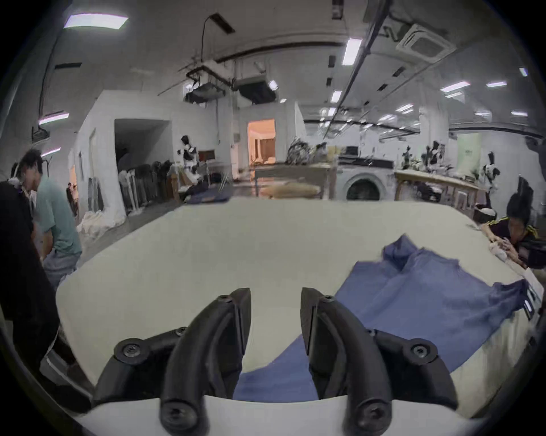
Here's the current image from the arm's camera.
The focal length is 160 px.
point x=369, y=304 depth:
0.26 meters.
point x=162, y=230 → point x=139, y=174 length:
4.04 meters.
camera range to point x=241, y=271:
0.39 meters.
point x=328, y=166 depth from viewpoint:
1.49 meters.
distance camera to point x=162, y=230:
0.62 meters.
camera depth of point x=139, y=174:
3.14 meters.
